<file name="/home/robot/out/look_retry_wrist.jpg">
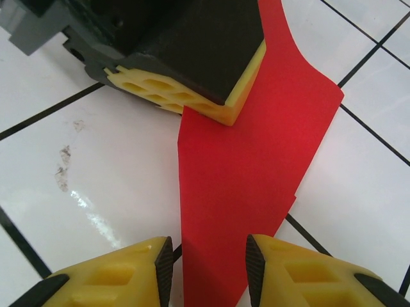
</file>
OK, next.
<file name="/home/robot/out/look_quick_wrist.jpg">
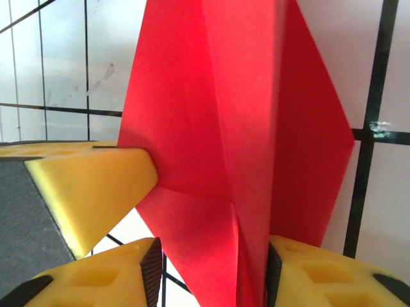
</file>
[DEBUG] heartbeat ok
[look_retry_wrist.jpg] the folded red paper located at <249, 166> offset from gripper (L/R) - Right: 2.3 centimeters.
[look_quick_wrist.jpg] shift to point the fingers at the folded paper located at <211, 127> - Right: 0.0 centimeters / up: 4.1 centimeters.
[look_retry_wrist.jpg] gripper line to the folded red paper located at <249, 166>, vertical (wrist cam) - Up: 0.4 centimeters.
